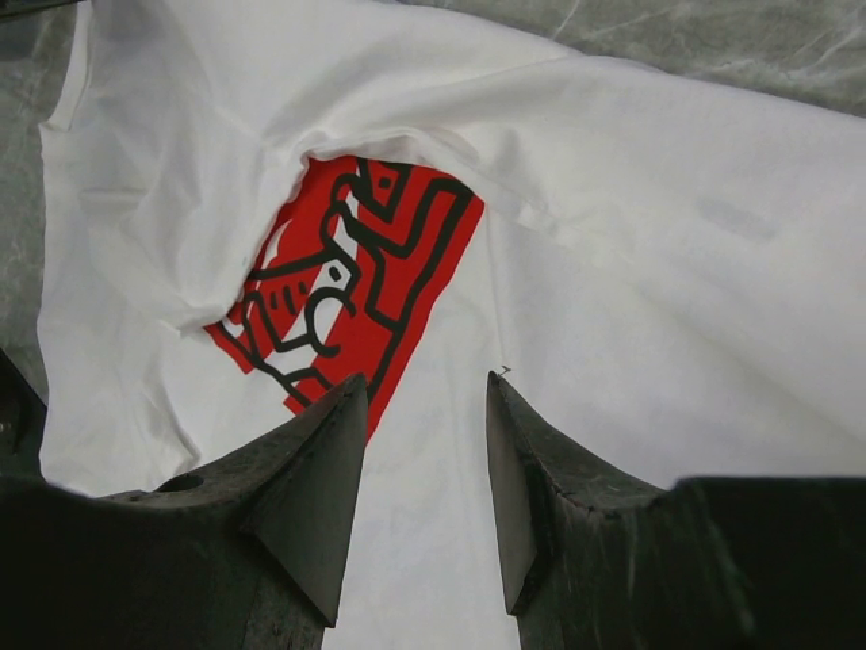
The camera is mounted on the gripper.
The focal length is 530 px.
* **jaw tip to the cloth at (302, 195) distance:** 22 cm
